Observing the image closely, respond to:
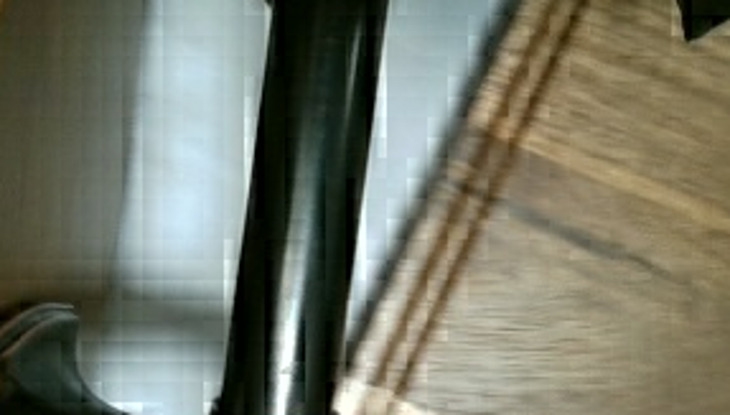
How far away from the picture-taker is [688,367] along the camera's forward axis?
211mm

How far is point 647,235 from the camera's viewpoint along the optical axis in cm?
20.9

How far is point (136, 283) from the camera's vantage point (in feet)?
0.699

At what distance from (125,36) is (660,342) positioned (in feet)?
0.530

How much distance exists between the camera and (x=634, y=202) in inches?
8.22

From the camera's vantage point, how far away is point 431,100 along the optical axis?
0.217 m

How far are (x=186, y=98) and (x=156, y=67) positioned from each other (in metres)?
0.011

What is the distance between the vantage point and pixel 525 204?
208 mm

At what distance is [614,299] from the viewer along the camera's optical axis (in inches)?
8.24

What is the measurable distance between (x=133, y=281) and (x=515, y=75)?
0.116 meters

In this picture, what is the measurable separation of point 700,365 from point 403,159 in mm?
94

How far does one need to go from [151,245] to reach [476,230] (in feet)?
0.288

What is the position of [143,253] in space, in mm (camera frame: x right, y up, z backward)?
(-60, -13, -213)

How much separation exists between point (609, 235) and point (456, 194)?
41 mm

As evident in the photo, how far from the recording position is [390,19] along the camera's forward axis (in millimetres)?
217

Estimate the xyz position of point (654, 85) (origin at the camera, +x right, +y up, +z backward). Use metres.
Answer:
(0.075, 0.032, -0.208)

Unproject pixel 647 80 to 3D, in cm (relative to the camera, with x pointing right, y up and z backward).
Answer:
(7.4, 3.3, -20.8)

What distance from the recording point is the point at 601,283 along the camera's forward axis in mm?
209
